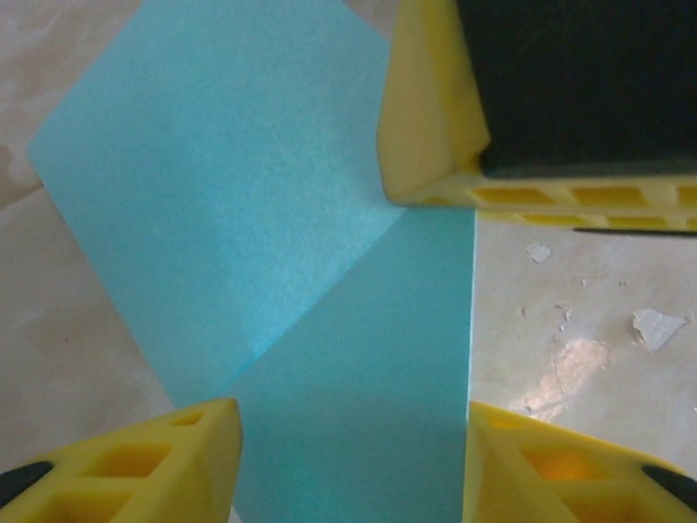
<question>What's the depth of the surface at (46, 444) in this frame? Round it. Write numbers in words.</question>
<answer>Twelve centimetres</answer>
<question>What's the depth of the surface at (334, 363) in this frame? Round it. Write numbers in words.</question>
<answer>Eleven centimetres</answer>
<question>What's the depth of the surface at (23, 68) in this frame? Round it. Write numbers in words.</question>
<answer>Fourteen centimetres</answer>
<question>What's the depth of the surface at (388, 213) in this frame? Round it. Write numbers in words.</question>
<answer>Eleven centimetres</answer>
